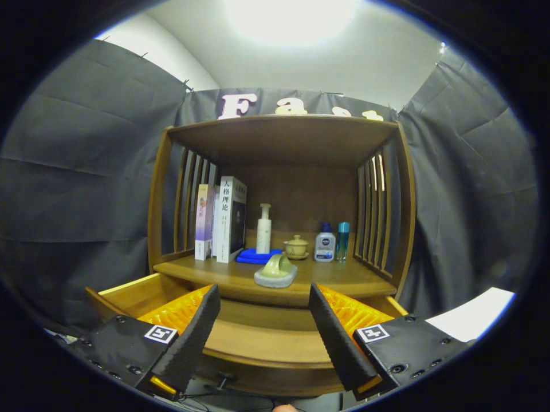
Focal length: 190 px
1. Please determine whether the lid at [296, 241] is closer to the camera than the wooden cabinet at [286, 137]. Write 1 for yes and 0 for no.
0
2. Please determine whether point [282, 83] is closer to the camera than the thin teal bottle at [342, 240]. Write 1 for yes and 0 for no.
0
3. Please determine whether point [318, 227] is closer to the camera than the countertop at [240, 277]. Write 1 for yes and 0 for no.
0
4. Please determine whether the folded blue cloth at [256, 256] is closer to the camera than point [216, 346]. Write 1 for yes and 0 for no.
0
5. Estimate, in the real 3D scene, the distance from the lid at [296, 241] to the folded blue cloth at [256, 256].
Approximately 13.8 centimetres
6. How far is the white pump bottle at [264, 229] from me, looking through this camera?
Approximately 56.8 centimetres
